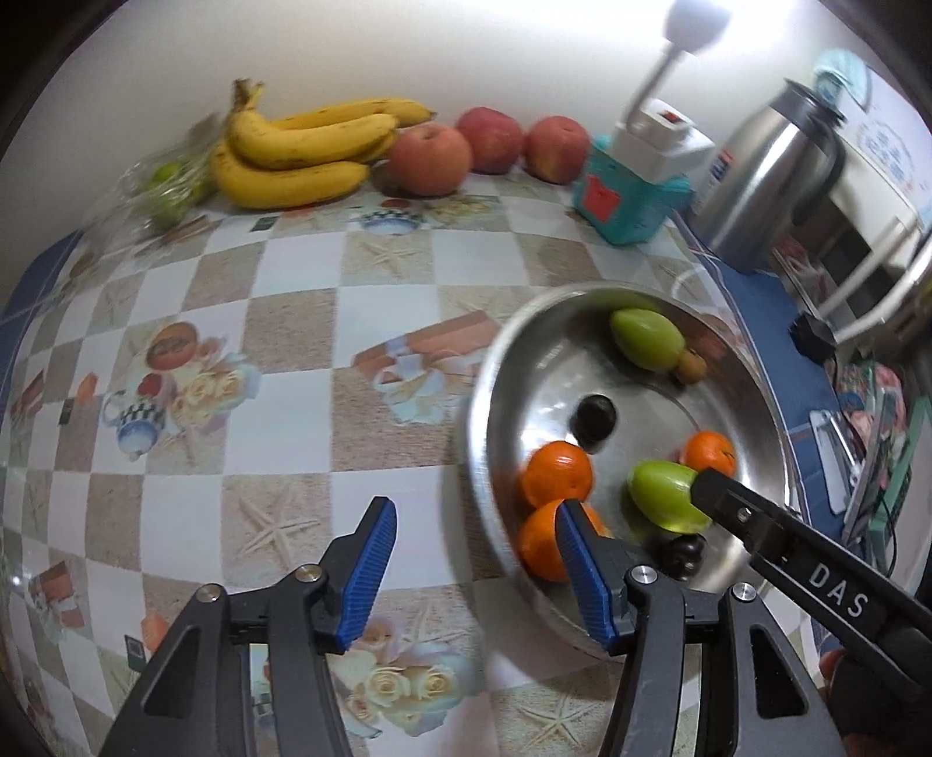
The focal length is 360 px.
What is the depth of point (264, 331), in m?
0.20
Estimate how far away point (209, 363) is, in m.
0.19
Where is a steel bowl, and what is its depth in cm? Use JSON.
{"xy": [554, 353], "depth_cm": 21.8}
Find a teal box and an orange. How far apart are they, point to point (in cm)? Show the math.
Teal box: at (626, 208), depth ≈ 25.2 cm
Orange: at (558, 471), depth ≈ 16.2 cm
Gap across the image ≈ 22.2 cm
Depth gap = 25.2 − 16.2 = 9.0 cm
Distance = √(gap across the image² + depth gap²) = √(22.2² + 9.0²) = 24.0 cm
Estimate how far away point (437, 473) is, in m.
0.18
